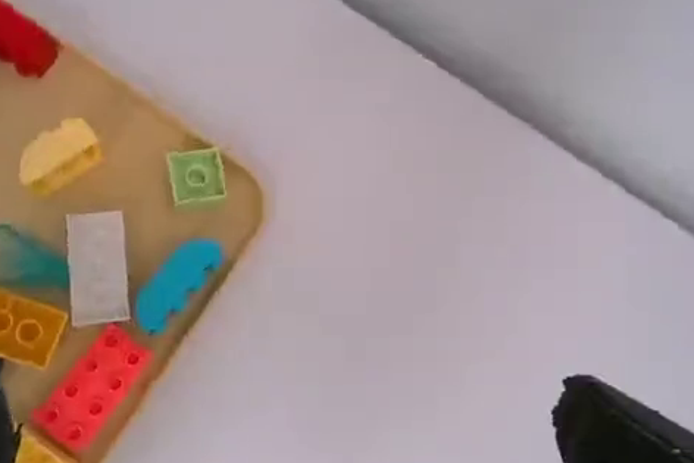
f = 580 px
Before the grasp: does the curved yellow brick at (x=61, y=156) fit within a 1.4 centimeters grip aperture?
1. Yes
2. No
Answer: 2
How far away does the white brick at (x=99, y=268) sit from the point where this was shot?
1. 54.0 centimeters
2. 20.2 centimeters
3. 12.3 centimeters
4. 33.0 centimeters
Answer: 4
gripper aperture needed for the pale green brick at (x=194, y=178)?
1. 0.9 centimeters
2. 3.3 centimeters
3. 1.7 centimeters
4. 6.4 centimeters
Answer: 2
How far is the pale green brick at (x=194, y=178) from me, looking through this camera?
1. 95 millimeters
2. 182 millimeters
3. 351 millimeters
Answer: 3
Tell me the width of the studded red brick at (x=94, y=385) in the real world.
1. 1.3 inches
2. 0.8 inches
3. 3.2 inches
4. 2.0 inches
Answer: 1
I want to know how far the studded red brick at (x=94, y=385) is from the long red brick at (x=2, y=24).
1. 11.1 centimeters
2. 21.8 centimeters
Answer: 2
